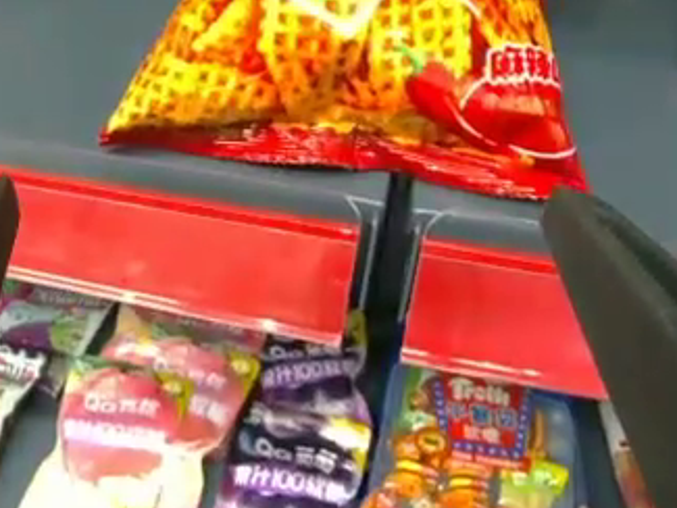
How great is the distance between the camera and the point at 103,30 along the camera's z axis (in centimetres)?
27.1

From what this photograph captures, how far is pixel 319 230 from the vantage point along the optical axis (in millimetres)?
202

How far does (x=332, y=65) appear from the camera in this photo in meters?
0.19

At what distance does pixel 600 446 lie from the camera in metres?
0.58

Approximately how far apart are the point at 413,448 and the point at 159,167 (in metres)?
0.38

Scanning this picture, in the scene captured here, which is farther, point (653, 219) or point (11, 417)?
point (11, 417)

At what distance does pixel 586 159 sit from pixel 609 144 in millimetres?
13

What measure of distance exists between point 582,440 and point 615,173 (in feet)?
1.32

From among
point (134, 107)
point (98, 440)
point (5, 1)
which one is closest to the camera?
point (134, 107)

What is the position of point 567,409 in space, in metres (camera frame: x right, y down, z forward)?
(0.175, 0.121, 0.575)

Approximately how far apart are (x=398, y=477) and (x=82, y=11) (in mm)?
387

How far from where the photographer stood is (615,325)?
0.11 meters

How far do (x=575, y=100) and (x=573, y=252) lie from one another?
0.15 metres

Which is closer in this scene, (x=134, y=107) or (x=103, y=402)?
(x=134, y=107)

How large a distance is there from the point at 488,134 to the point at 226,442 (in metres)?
0.40

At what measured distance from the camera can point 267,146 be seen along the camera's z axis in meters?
0.21

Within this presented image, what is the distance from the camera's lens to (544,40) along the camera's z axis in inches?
8.23

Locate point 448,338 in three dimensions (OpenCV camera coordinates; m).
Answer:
(0.030, 0.024, 0.205)

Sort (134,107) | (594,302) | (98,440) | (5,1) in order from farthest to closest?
(98,440) → (5,1) → (134,107) → (594,302)

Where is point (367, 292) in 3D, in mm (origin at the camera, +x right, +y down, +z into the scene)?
(8, 11, 210)

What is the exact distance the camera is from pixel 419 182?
0.700ft

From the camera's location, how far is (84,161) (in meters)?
0.22

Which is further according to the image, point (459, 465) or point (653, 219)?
point (459, 465)
